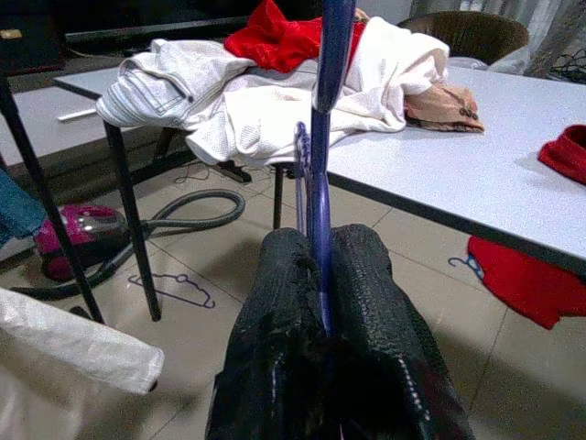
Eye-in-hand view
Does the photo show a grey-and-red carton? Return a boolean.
false
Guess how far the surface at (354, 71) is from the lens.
52.8 centimetres
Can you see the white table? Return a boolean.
true
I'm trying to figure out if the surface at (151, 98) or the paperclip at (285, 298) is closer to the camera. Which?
can't see any paperclip
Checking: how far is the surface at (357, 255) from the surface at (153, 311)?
113.1 centimetres
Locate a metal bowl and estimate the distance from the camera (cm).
not visible
